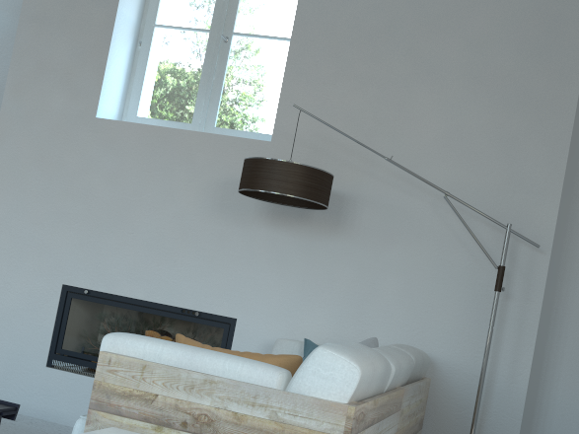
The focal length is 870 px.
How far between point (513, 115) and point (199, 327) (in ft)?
6.83

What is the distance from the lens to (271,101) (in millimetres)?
5367

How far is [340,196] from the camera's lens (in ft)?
15.9

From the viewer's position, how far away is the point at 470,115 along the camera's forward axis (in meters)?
4.73

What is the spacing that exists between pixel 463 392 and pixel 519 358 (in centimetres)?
34

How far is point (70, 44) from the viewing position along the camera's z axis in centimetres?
541

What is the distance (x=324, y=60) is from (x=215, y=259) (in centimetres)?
128

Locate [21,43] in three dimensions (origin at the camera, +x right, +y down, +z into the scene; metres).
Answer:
(-1.67, -1.08, 5.50)

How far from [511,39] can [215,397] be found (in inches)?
118

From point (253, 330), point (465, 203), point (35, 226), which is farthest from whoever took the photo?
point (35, 226)

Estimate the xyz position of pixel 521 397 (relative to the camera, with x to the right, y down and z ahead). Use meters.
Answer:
(1.19, 0.92, 4.45)

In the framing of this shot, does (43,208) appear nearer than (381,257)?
No

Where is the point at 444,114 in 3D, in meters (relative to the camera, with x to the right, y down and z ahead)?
(0.84, -0.55, 4.76)

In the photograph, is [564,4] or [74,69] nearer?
[564,4]

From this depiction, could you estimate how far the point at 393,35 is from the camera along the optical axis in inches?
193

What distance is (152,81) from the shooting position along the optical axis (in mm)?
5591

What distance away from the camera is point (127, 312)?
5.09 m

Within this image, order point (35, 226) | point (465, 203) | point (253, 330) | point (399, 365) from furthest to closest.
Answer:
point (35, 226), point (253, 330), point (465, 203), point (399, 365)

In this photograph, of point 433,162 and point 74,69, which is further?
point 74,69

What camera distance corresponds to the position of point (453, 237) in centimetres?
466

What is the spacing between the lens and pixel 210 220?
5019 mm

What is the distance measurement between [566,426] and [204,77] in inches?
117

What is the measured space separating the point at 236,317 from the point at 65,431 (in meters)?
1.16
